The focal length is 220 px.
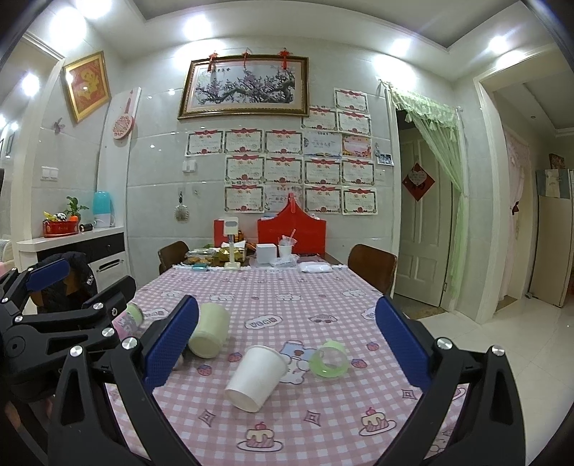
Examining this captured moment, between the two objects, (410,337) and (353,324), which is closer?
(410,337)

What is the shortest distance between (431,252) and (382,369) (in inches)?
84.61

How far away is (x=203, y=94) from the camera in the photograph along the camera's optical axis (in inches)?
52.53

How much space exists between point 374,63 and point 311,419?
2.238 m

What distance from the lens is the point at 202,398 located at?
0.800 feet

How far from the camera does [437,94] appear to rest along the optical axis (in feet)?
4.825

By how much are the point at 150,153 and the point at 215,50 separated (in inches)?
40.36

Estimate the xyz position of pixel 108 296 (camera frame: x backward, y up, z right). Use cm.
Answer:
(-10.3, -3.9, -11.3)

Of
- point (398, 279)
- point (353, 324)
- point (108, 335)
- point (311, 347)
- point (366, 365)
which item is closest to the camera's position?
point (108, 335)

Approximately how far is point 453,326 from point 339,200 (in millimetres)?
1571

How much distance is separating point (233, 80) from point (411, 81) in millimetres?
1579

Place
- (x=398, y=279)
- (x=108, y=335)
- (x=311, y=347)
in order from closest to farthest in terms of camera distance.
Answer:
(x=108, y=335)
(x=311, y=347)
(x=398, y=279)

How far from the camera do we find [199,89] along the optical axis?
132.6 cm

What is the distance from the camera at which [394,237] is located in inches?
62.07

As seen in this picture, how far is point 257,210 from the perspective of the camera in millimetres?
1476

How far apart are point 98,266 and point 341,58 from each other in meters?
2.412

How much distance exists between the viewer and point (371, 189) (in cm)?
152.1

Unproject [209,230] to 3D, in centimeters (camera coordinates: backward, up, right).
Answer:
(-146.4, 2.4, -52.8)

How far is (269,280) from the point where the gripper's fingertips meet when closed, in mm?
711

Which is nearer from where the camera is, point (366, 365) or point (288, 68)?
point (366, 365)

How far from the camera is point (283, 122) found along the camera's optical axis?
1.422 meters

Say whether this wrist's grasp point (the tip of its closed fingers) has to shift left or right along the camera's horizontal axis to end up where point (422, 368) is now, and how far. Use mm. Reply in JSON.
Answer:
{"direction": "right", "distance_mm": 52}

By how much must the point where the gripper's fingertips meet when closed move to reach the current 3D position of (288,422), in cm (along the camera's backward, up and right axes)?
(-8.6, -21.3, 0.2)

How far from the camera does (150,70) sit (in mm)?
1257

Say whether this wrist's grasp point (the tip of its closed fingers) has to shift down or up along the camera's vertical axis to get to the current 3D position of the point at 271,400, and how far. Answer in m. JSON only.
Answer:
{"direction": "down", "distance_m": 0.207}

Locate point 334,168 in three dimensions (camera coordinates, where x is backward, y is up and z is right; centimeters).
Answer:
(-148.6, 45.9, 33.6)

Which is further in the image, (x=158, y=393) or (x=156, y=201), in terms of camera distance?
(x=156, y=201)
